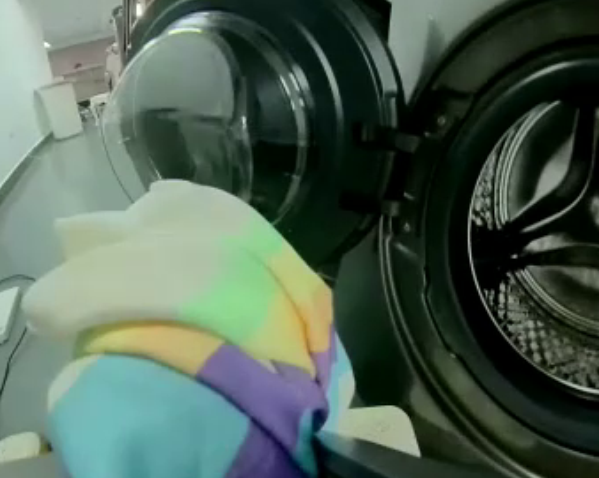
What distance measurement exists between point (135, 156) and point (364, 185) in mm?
295

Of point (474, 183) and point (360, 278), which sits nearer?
point (474, 183)

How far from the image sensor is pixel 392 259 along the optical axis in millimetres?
392

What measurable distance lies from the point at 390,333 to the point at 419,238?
0.164 m

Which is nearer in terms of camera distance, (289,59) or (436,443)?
(289,59)

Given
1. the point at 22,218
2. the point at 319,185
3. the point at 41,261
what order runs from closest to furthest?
the point at 319,185 < the point at 41,261 < the point at 22,218

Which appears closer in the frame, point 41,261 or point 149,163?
point 149,163

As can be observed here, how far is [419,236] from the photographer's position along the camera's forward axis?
1.145ft

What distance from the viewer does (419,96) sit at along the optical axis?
29.0 centimetres

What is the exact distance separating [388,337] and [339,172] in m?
0.271

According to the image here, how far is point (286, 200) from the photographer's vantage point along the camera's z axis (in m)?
0.360

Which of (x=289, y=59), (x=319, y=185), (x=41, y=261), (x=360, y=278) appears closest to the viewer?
(x=289, y=59)

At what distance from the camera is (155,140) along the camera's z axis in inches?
11.68

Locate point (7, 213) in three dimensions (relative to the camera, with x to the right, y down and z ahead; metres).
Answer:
(-1.658, -0.258, 1.028)

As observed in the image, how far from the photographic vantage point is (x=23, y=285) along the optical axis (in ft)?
2.001

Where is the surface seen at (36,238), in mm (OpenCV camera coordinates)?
(-1127, -66, 837)

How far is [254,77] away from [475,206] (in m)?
0.293

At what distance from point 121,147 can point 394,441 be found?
0.613 m

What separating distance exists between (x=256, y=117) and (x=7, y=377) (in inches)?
32.08

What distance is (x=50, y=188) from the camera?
1.265 metres

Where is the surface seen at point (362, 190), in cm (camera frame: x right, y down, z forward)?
(7.6, -5.9, 33.3)

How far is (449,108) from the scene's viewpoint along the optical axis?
275mm

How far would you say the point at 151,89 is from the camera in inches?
11.05
